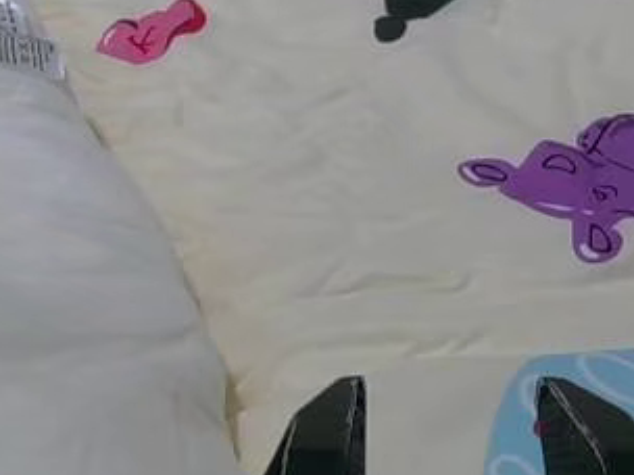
the depth at the spot at pixel column 359, row 398? Answer in a sentence. -> Along the camera's viewing axis, the spot at pixel column 359, row 398 is 10.7cm out.
Estimate, in the real 3D scene, the distance from the spot at pixel column 282, row 271 to the spot at pixel column 249, row 344. Answer in a sentence. -> The Euclidean distance from the spot at pixel column 282, row 271 to the spot at pixel column 249, row 344 measures 4.2cm.
Along the camera's viewing axis, how much farther is the spot at pixel column 484, row 13 than the spot at pixel column 249, row 344? Answer in a sentence. -> From the viewpoint, the spot at pixel column 484, row 13 is farther than the spot at pixel column 249, row 344 by approximately 20.0cm.
